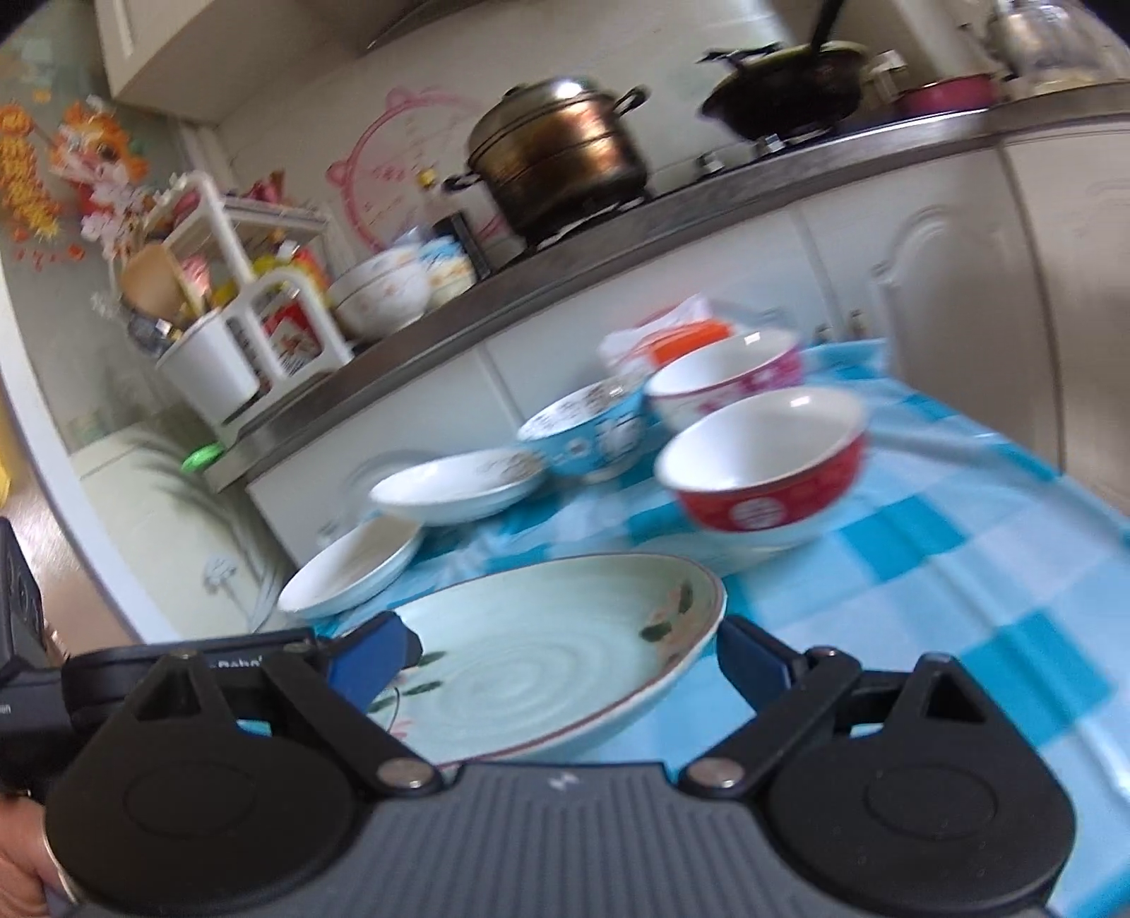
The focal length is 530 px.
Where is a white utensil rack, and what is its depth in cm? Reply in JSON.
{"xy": [225, 227], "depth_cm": 49.7}
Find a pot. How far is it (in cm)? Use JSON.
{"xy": [555, 157], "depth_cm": 60.0}
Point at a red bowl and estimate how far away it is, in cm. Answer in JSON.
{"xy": [770, 460], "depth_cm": 25.8}
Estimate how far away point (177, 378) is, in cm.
50.8
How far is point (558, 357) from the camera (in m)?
0.54
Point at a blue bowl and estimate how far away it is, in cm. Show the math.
Position in the image: (590, 431)
Edges: (543, 456), (641, 413)
Size in pixels = √((641 - 543)² + (456 - 413)²) = 107 px
Actual size ≈ 8.0 cm
Distance = focal length × actual size / size in pixels = 530 × 8.0 / 107 = 39.6 cm
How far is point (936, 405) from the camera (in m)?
0.27
